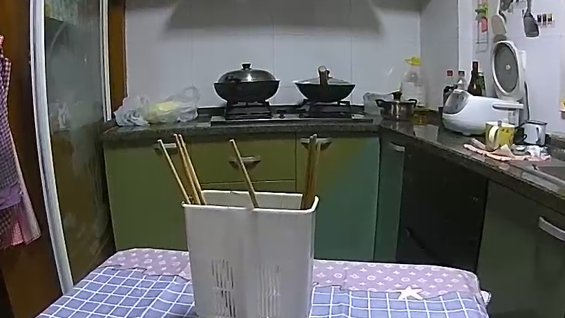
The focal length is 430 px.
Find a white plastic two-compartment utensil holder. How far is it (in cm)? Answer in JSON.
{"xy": [249, 256], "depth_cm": 45.9}
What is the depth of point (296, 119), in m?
1.899
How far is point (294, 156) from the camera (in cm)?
190.1
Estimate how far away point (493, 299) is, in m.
1.052
